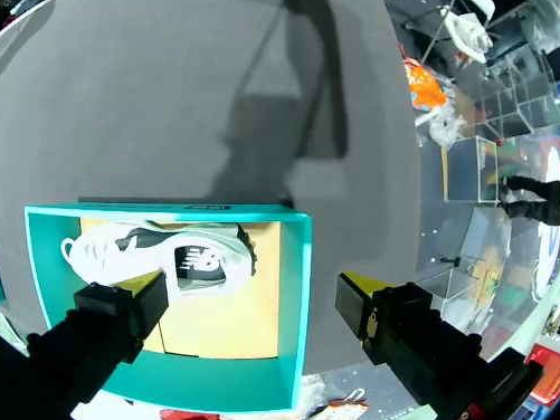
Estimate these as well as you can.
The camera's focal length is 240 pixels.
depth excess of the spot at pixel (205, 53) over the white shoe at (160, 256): 8 cm.
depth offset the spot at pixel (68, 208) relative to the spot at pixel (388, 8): -97 cm.
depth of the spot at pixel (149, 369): 30 cm.
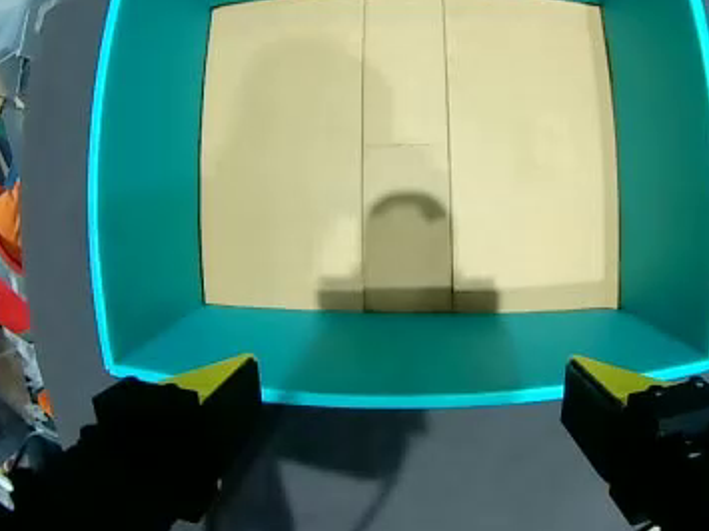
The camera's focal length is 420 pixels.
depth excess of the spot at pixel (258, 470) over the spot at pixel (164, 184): 9 cm.
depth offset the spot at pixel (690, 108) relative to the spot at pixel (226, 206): -17 cm.
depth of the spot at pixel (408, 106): 31 cm.
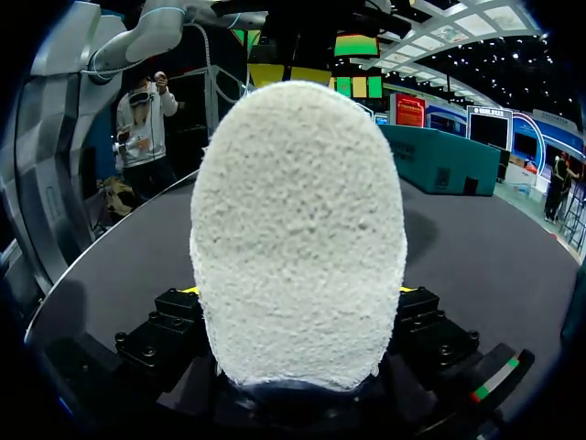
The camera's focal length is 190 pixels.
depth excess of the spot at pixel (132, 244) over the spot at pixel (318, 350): 15 cm.
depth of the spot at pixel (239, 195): 5 cm.
